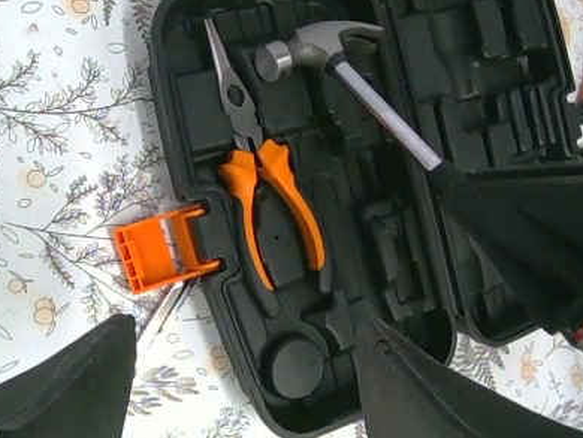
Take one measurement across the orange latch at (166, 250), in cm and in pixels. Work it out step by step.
Real size ~ 3.6 cm
Endpoints: (156, 215), (176, 281)
Apparent size = sqrt((176 - 156)**2 + (281 - 215)**2) = 69 px
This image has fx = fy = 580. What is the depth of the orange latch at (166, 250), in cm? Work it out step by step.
Distance = focal length * real size / apparent size = 580 * 3.6 / 69 = 30.3 cm
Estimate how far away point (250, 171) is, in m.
0.311
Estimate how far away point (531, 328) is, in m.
0.399
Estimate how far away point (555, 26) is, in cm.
40.7
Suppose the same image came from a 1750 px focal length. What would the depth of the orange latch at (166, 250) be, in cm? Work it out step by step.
Distance = focal length * real size / apparent size = 1750 * 3.6 / 69 = 91.3 cm
